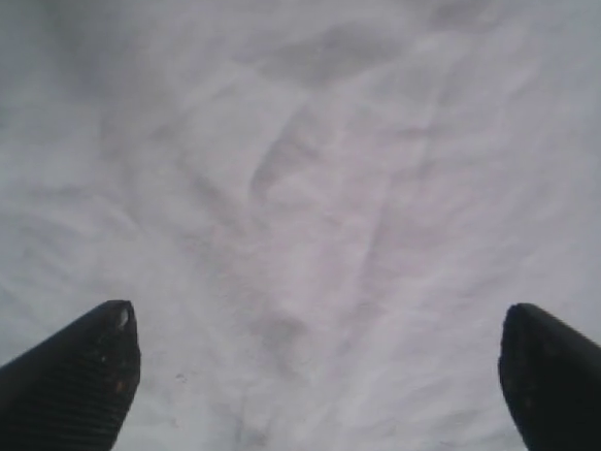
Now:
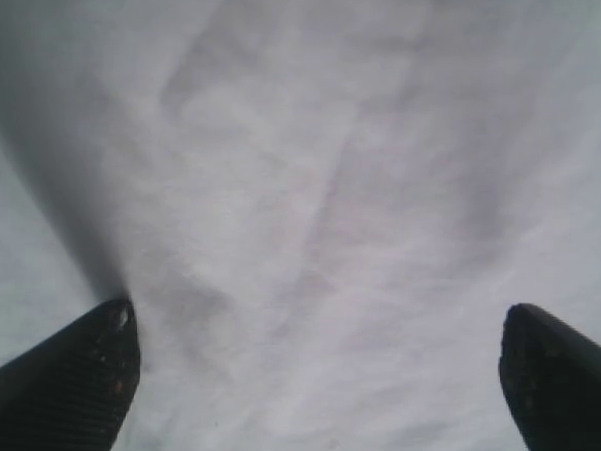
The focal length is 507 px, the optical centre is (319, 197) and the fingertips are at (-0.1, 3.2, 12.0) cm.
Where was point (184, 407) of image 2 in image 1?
[280, 408]
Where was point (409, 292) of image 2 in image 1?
[441, 310]
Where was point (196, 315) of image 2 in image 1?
[283, 339]
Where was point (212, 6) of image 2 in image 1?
[285, 118]
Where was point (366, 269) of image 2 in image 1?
[406, 295]
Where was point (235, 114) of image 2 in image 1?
[304, 191]
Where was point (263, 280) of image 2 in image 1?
[330, 309]
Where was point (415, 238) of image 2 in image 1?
[442, 269]
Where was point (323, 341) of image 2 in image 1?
[377, 351]
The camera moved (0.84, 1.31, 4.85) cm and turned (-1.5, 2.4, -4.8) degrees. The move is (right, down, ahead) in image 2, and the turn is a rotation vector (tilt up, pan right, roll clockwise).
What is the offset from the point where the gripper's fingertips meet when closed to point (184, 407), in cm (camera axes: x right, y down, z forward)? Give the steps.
In image 1: (280, 408)
Lens distortion: small
Without the rotation = (280, 408) rotated by (1.5, -2.4, 4.8) degrees = (242, 389)
Parallax in x = 242 - 184 = 58 px
Pixels from centre = 242 - 319 = -77 px
Depth = (focal length × move right - pixels from centre × move ahead) / parallax = (507 × 0.84 - (-77) × 4.85) / 58 = (425.88 - (-373.45)) / 58 = 799.33 / 58 = 13.8 cm
Right of the camera = (x - centre x) × depth / focal length = (184 - 319) × 13.8 / 507 = -3.7 cm
Down from the camera = (y - centre y) × depth / focal length = (407 - 197) × 13.8 / 507 = 5.7 cm
From the fingertips = (right, down, depth) - fingertips = (-3.7, 5.7, 13.8) - (-0.1, 3.2, 12.0) = (-3.6, 2.5, 1.8) cm
Between the fingers? no
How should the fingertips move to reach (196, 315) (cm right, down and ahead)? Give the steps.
In image 1: (283, 339)
Lens distortion: small
Without the rotation = (283, 339) rotated by (1.5, -2.4, 4.8) degrees = (251, 321)
Parallax in x = 251 - 196 = 55 px
Pixels from centre = 251 - 319 = -68 px
Depth = (focal length × move right - pixels from centre × move ahead) / parallax = (507 × 0.84 - (-68) × 4.85) / 55 = (425.88 - (-329.8)) / 55 = 755.68 / 55 = 13.7 cm
Right of the camera = (x - centre x) × depth / focal length = (196 - 319) × 13.7 / 507 = -3.3 cm
Down from the camera = (y - centre y) × depth / focal length = (315 - 197) × 13.7 / 507 = 3.2 cm
From the fingertips = (right, down, depth) - fingertips = (-3.3, 3.2, 13.7) - (-0.1, 3.2, 12.0) = (-3.2, 0.0, 1.7) cm
Between the fingers? no
